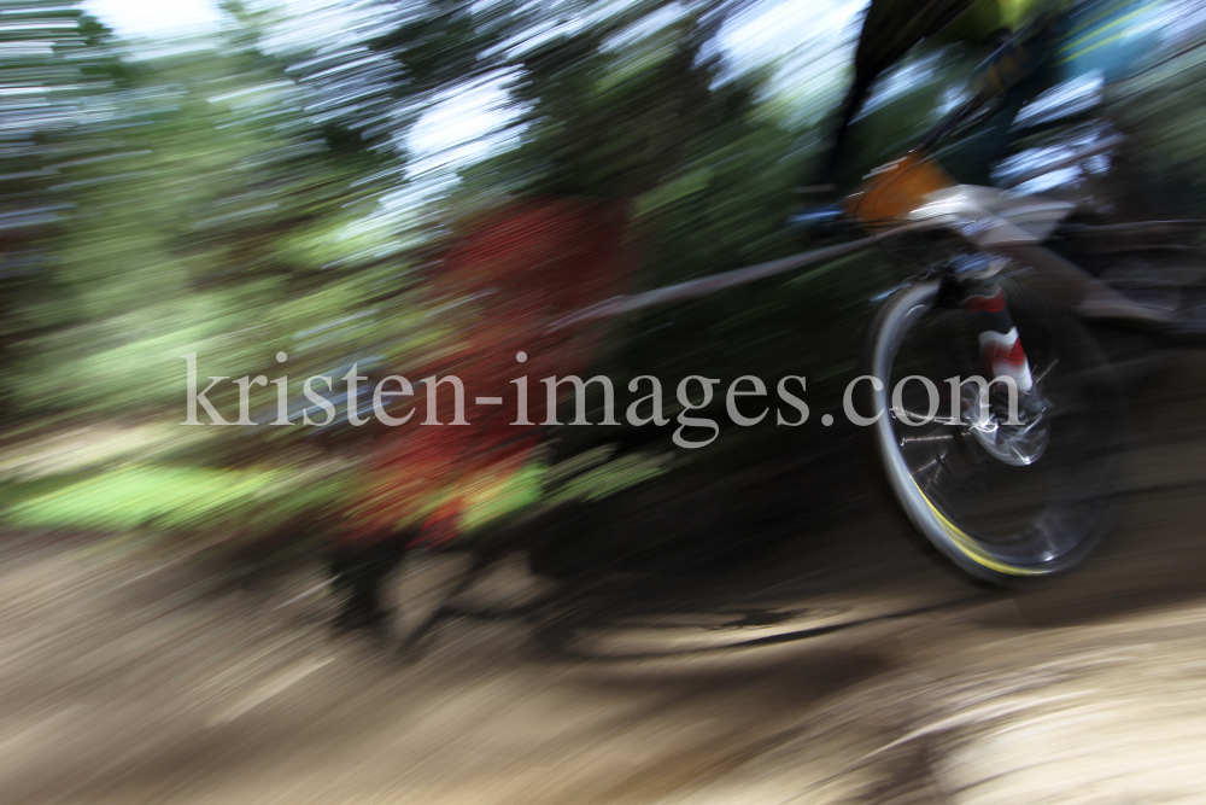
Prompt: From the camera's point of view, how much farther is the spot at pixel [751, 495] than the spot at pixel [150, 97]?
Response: 0.34 meters

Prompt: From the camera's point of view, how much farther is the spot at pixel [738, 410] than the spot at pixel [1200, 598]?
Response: 0.38 meters

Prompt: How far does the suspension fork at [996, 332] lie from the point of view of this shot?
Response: 1.74 meters

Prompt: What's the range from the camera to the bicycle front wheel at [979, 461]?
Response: 1.83 meters

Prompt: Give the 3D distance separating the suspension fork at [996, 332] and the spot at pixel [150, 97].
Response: 1.80 meters

